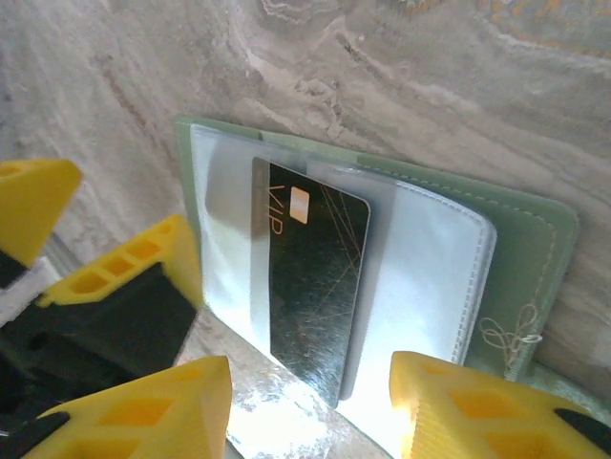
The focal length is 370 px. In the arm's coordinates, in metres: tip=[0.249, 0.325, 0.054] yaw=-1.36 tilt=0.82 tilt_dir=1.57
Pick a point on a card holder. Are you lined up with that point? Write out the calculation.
Card holder: at (535, 249)
Where the gripper would land if lowered straight down: (394, 318)
Offset right in the picture ~ 0.035 m
Offset up in the picture ~ 0.030 m
Picture right, in the arm's axes = (cos(yaw), sin(yaw)) = (cos(-1.36), sin(-1.36)) = (0.209, -0.978)
Picture up, in the arm's axes = (-sin(yaw), cos(yaw)) = (0.978, 0.209)
Move = offset right * picture right + offset up * picture up = 0.035 * (0.209, -0.978) + 0.030 * (0.978, 0.209) = (0.037, -0.028) m
New position = tip + move = (0.249, 0.325) + (0.037, -0.028) = (0.286, 0.297) m
Distance to move = sqrt(0.037**2 + (-0.028)**2) = 0.046 m
Lined up (within 0.02 m)? 0.046 >= 0.02, so no
